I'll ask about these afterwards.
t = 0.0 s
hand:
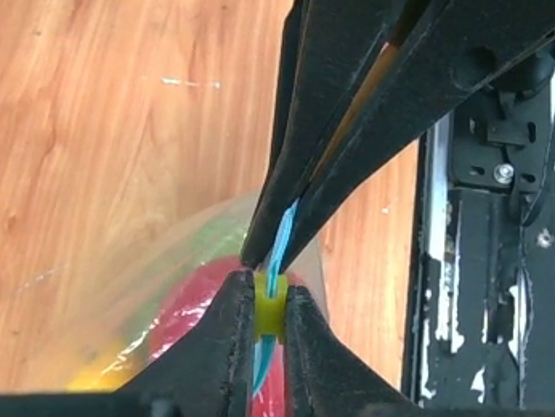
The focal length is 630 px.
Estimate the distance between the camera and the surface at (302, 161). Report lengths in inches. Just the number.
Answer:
5.6
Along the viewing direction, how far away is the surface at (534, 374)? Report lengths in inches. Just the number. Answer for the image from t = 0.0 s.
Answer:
15.3
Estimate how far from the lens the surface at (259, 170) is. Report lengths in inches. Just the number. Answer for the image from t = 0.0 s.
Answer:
16.7
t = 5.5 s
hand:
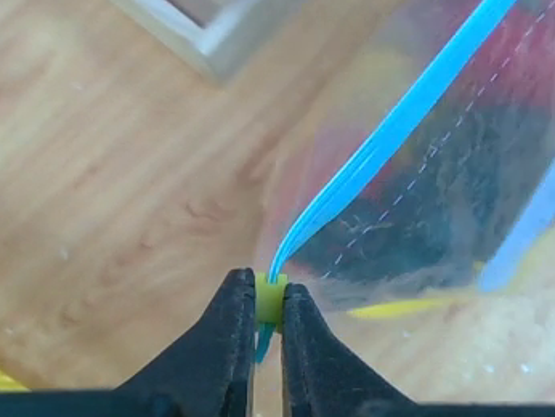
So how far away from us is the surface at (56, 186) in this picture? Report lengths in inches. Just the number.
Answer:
17.7
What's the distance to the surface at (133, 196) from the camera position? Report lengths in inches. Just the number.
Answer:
17.4
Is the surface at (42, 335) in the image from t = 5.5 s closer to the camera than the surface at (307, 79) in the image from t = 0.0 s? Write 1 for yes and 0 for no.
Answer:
0
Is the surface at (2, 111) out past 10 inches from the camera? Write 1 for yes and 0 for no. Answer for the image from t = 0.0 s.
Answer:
1
